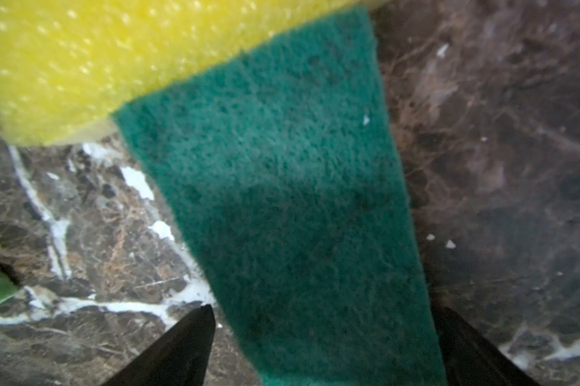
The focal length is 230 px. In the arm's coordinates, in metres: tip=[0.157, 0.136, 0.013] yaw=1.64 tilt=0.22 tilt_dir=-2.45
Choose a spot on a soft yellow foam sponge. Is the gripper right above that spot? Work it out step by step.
Soft yellow foam sponge: at (121, 51)
Going straight down, the gripper lands at: (318, 309)
Error right in the picture ≈ -0.046 m
Error up in the picture ≈ 0.090 m
Picture right, in the arm's axes = (cos(yaw), sin(yaw)) = (cos(1.64), sin(1.64)) = (-0.069, 0.998)
Picture up, in the arm's axes = (-sin(yaw), cos(yaw)) = (-0.998, -0.069)
Move = error right · picture right + error up · picture up = -0.046 · (-0.069, 0.998) + 0.090 · (-0.998, -0.069) = (-0.087, -0.052) m
Goal = tip + move = (0.157, 0.136) + (-0.087, -0.052) = (0.070, 0.084) m
Distance to move = √((-0.087)² + (-0.052)²) = 0.101 m
Lined up (within 0.02 m)? 0.101 ≥ 0.02, so no
